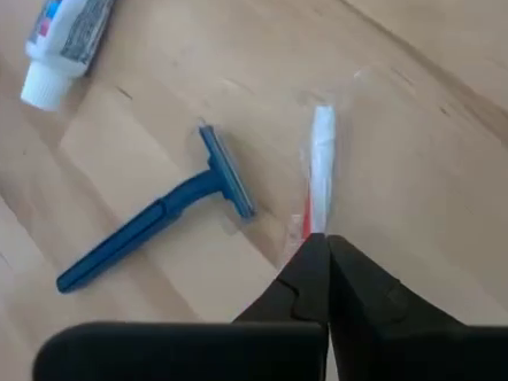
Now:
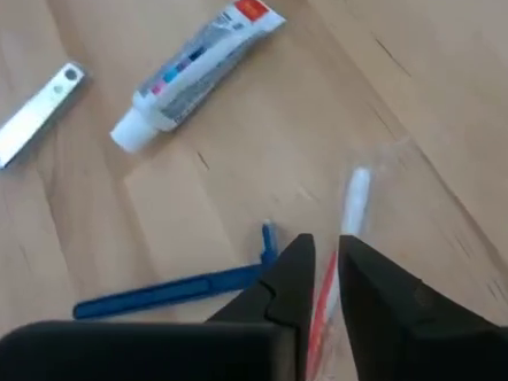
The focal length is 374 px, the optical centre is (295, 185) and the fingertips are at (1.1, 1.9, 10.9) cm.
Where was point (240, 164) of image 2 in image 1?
[161, 82]
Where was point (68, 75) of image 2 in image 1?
out of view
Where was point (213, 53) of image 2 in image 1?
out of view
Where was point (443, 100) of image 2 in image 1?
out of view
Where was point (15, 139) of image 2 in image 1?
out of view
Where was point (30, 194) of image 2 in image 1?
out of view
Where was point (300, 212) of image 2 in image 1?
[235, 108]
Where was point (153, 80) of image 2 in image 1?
[38, 22]
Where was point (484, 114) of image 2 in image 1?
out of view
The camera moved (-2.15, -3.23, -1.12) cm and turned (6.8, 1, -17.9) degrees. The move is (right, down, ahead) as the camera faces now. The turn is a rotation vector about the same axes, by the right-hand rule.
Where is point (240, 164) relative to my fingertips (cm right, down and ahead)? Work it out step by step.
Match in image 1: (161, 82)
Lens distortion: small
Without the rotation = (161, 82) rotated by (-6.8, -1, 17.9) degrees = (188, 91)
Parallax in y = 91 - 164 = -73 px
Pixels from centre = 91 - 185 = -94 px
Depth = (focal length * move down - pixels from centre * move ahead) / parallax = (374 * (-3.23) - (-94) * (-1.12)) / (-73) = (-1208.02 - 105.28) / (-73) = -1313.3 / (-73) = 18.0 cm
Right of the camera = (x - centre x) * depth / focal length = (240 - 295) * 18.0 / 374 = -2.6 cm
Down from the camera = (y - centre y) * depth / focal length = (164 - 185) * 18.0 / 374 = -1.0 cm
Offset = (right, down, depth) - fingertips = (-2.6, -1.0, 18.0) - (1.1, 1.9, 10.9) = (-3.7, -2.9, 7.1) cm
Between the fingers? no
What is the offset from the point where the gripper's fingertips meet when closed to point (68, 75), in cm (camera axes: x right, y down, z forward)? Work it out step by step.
Match in image 1: out of view, so can't triangulate
Depth by eye ~ 22.3 cm
Right of the camera ~ -13.7 cm
Down from the camera ~ -6.7 cm
Offset = (right, down, depth) - fingertips = (-13.7, -6.7, 22.3) - (1.1, 1.9, 10.9) = (-14.8, -8.6, 11.4) cm
Between the fingers? no
